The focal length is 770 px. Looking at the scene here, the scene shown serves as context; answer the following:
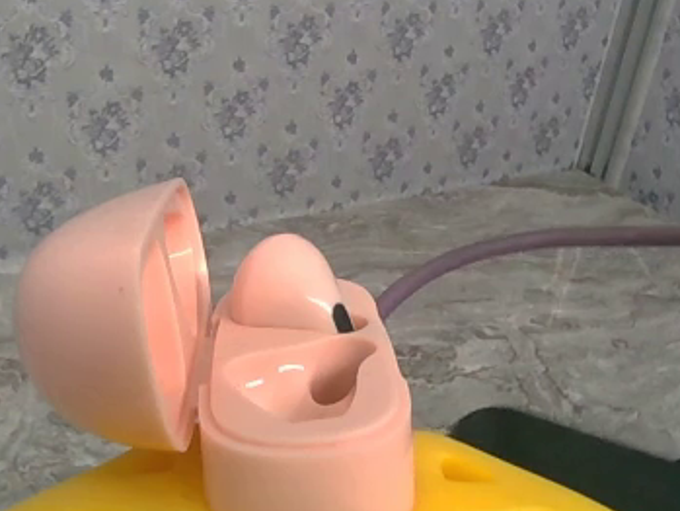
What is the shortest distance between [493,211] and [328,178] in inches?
6.90

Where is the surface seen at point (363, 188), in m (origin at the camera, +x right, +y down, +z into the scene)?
(0.024, -0.071, 0.796)

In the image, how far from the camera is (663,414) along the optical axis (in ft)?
1.82

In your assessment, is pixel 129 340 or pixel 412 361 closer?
pixel 129 340

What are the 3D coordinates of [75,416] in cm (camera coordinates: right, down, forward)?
(-2.4, 1.5, 7.0)

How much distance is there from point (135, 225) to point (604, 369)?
0.57 metres

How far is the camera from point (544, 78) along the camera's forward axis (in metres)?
0.86

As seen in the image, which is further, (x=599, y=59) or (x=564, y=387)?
(x=599, y=59)

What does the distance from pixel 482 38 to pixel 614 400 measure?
397mm

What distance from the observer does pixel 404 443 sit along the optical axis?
0.232 ft

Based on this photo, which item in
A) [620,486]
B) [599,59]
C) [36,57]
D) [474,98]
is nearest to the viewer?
[620,486]

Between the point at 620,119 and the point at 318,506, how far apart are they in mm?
936

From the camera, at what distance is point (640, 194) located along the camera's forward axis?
936 mm

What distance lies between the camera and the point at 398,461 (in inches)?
2.75

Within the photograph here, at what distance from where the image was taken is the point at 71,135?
0.60 meters

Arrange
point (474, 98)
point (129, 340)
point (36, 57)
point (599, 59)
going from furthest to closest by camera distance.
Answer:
point (599, 59)
point (474, 98)
point (36, 57)
point (129, 340)

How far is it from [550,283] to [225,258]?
0.28 meters

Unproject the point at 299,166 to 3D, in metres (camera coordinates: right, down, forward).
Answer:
(-0.040, -0.086, 0.738)

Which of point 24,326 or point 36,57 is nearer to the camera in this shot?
point 24,326

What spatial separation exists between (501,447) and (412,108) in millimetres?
657

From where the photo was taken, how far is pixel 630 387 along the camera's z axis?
57.5cm

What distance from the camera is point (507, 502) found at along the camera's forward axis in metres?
0.07

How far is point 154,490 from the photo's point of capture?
74 millimetres
